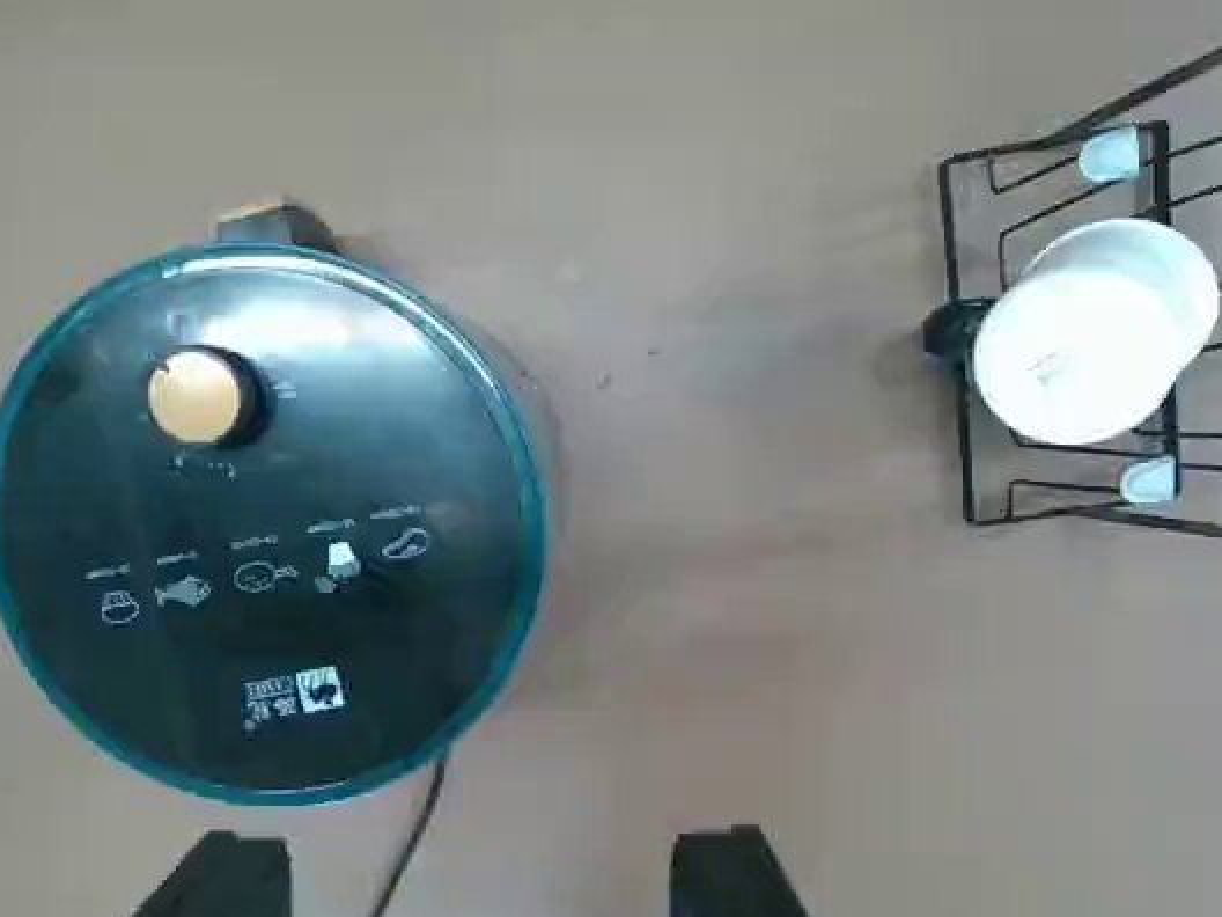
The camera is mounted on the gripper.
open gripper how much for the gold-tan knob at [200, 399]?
3.3 cm
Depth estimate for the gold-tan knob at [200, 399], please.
30.1 cm.
